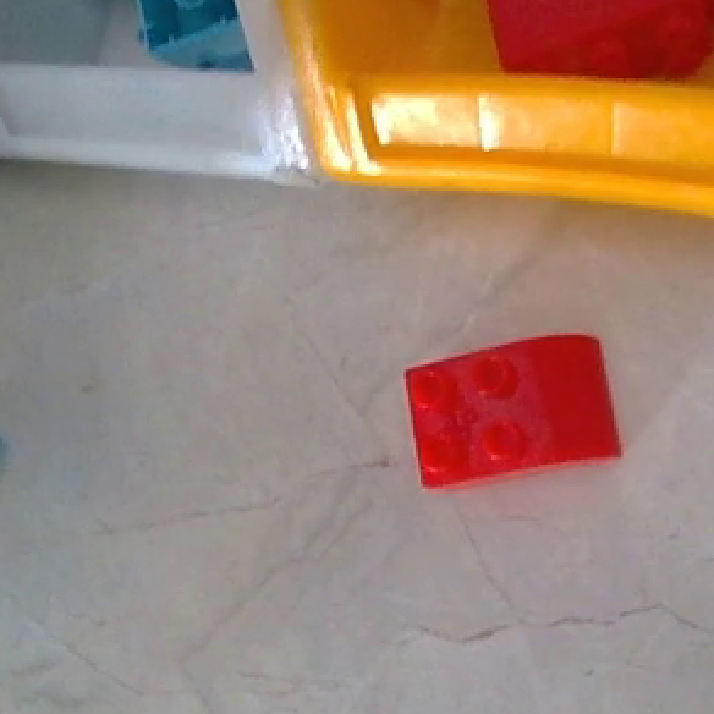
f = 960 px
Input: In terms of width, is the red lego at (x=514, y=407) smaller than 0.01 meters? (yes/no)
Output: No.
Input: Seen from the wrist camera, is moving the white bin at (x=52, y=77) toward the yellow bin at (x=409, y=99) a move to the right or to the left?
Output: right
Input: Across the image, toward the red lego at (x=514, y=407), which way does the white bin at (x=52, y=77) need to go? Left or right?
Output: right
